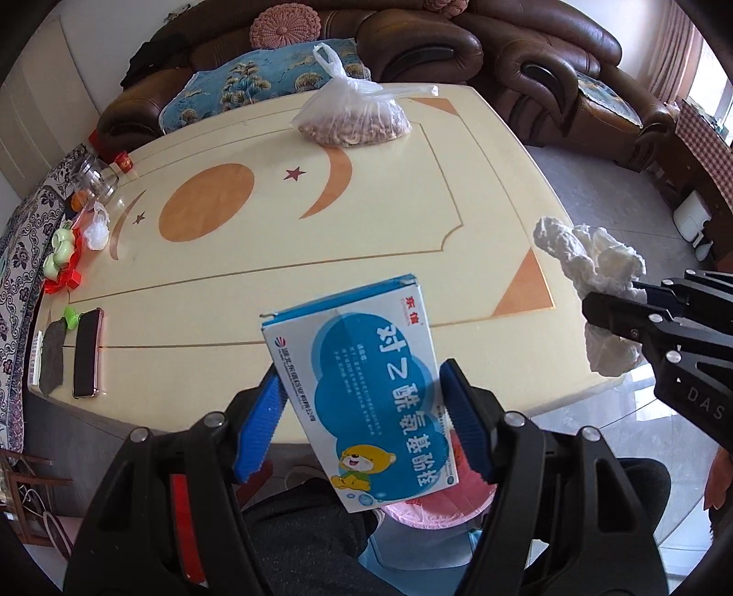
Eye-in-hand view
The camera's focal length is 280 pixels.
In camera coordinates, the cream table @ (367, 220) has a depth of 38.9 cm.
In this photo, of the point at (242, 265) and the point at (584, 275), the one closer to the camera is the point at (584, 275).
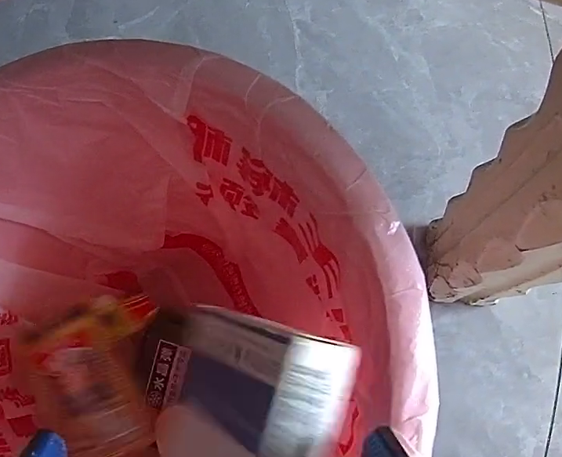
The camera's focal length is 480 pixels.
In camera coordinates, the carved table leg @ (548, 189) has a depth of 18.4 cm.
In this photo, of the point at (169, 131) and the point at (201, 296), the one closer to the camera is the point at (169, 131).
